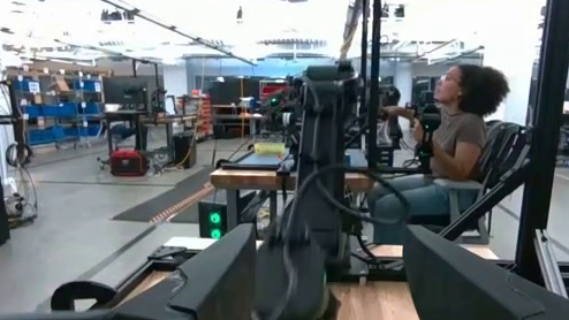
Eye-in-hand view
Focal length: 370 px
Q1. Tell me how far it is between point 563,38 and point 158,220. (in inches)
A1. 133.3 inches

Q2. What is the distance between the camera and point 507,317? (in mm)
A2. 58 millimeters

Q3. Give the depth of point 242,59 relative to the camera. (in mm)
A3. 5512 millimeters

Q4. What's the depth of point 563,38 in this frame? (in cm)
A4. 58.9 centimeters

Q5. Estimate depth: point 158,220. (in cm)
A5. 346.9 centimeters

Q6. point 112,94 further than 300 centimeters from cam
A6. Yes

